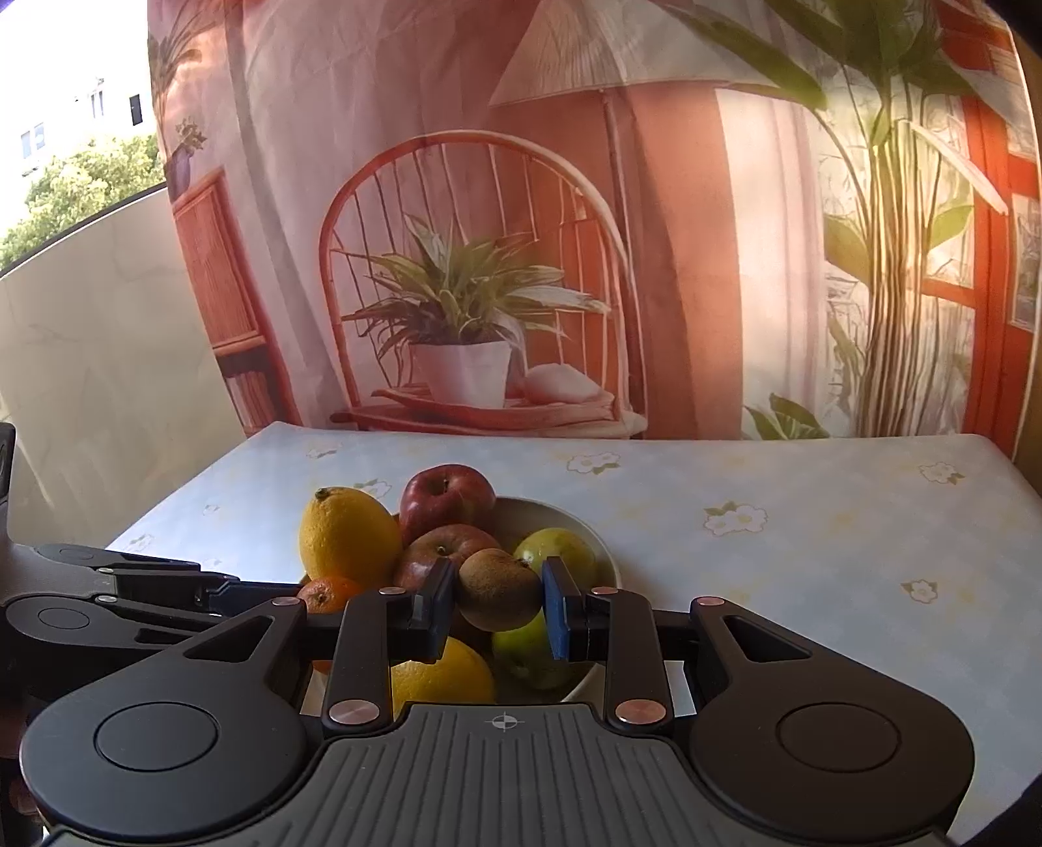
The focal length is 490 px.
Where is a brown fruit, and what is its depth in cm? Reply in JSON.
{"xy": [497, 589], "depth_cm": 12.5}
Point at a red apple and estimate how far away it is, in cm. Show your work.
Position in the image: (443, 495)
Opposite edges: (400, 511), (491, 487)
Apparent size = √((491 - 400)² + (511 - 487)²) = 94 px
True size ≈ 5.7 cm
Depth = focal length · true size / apparent size = 490 · 5.7 / 94 = 29.7 cm
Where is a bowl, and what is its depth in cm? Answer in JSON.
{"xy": [515, 518], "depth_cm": 31.8}
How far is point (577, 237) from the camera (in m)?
0.451
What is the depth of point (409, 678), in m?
0.173
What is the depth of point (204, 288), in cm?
68.5
